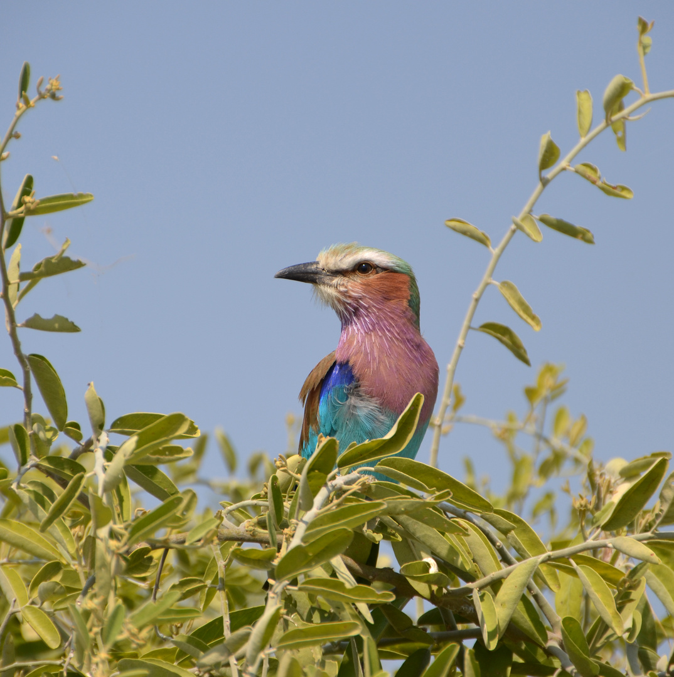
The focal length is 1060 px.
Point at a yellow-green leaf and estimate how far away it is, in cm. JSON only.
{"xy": [318, 634], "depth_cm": 62.2}
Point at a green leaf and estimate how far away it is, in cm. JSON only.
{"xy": [438, 483], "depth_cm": 69.5}
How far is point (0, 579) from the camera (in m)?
0.70
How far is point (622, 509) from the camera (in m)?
0.71
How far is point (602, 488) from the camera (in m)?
0.81
